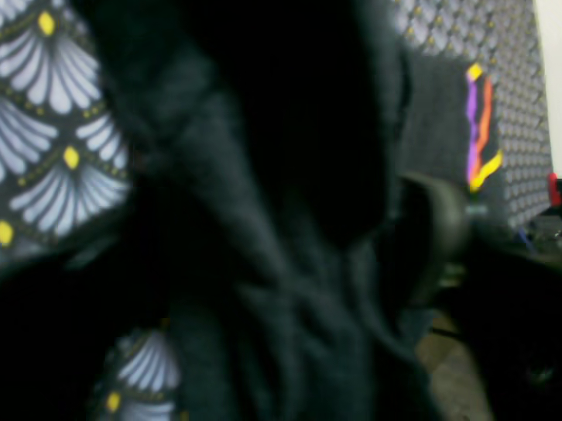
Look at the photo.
In the real scene, the spot at (x=185, y=320) and the spot at (x=208, y=350) are separated by 1.2 centimetres, point to point.
The spot at (x=208, y=350) has a depth from the camera of 9.9 centimetres.
In camera coordinates, the spot at (x=499, y=30) has a depth of 36.4 centimetres.
